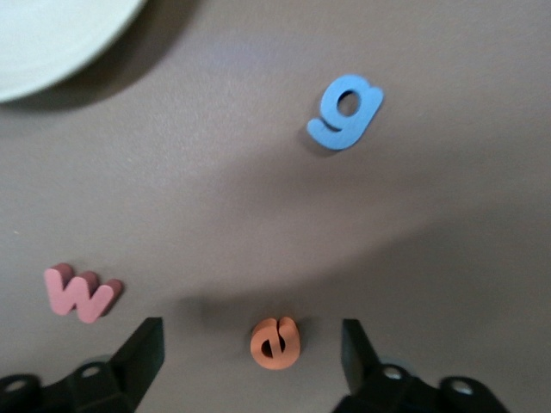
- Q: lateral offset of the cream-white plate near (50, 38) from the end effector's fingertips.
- Left by 89 millimetres
